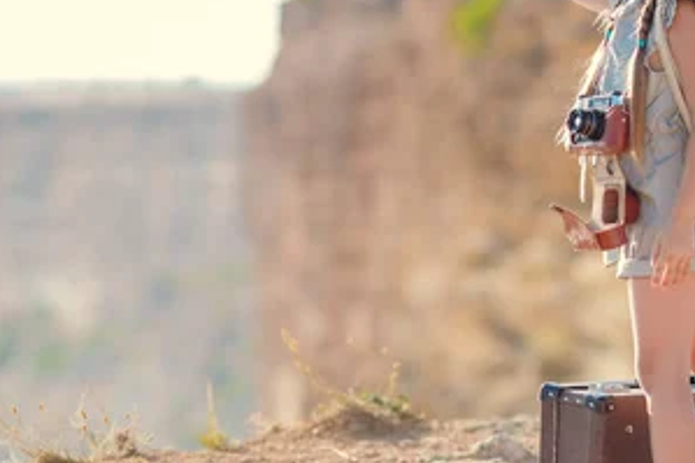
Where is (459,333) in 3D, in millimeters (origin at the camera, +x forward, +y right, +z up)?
(21702, 1431, -1314)

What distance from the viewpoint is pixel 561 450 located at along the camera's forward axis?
4046mm

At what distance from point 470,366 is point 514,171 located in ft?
8.74

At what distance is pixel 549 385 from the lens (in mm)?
4159

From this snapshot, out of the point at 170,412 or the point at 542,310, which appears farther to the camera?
the point at 170,412

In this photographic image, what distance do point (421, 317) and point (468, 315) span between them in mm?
1733

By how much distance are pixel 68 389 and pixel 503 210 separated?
48.7 m

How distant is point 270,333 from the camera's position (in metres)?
30.3

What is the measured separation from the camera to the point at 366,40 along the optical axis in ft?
83.4

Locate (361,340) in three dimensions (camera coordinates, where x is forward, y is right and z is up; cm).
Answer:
(2589, 21, -168)

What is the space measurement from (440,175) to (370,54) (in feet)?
8.32

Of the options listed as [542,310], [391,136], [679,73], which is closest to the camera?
[679,73]

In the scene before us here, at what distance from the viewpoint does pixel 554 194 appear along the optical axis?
2144 centimetres

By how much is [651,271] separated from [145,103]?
76.3 m

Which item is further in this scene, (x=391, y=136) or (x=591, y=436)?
(x=391, y=136)

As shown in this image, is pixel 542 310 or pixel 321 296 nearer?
pixel 542 310

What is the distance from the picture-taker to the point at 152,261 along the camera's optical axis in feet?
252

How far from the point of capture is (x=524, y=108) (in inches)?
842

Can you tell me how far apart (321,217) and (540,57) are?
719 centimetres

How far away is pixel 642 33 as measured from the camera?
382 cm

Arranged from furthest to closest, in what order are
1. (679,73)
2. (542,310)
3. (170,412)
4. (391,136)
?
1. (170,412)
2. (391,136)
3. (542,310)
4. (679,73)

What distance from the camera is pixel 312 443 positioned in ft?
18.6

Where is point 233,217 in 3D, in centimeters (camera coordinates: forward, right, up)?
(7659, -522, 64)
